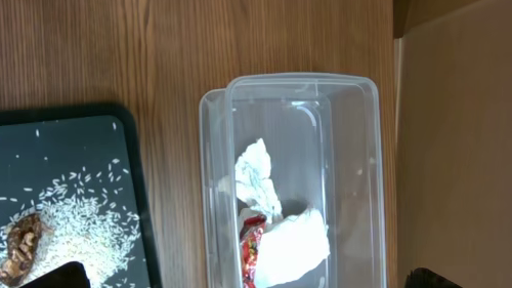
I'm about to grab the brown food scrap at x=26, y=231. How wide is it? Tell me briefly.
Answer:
The brown food scrap at x=26, y=231 is approximately 2.7 cm in width.
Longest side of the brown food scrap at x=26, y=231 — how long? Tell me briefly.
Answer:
The estimated length of the brown food scrap at x=26, y=231 is 7.2 cm.
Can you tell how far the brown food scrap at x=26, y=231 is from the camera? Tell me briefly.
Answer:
The distance between the lens and the brown food scrap at x=26, y=231 is 32.0 cm.
